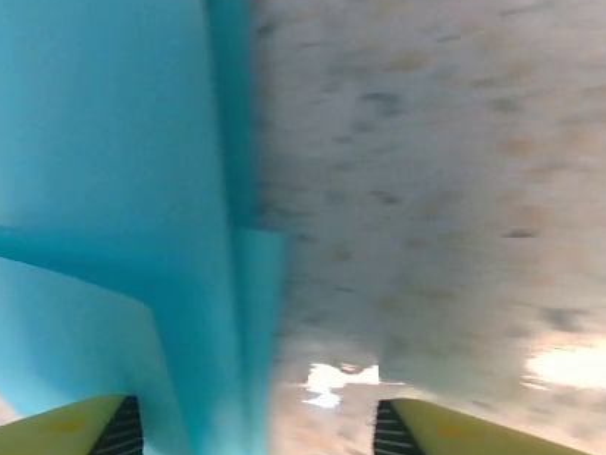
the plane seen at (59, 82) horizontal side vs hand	left
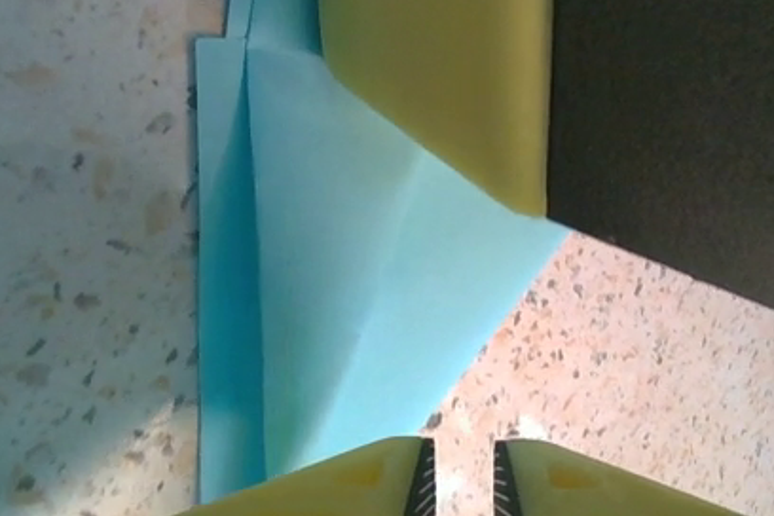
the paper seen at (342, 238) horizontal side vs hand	left
